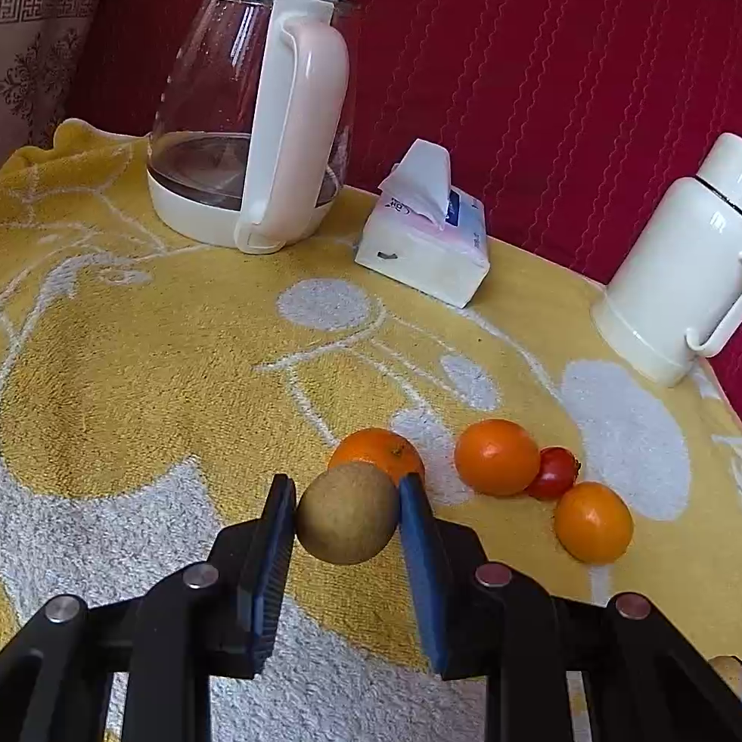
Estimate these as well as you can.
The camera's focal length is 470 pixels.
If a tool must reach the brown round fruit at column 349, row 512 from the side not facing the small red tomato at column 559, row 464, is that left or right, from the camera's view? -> left
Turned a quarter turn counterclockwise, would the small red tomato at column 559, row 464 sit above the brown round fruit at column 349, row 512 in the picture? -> yes
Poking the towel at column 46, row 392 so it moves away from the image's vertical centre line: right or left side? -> right
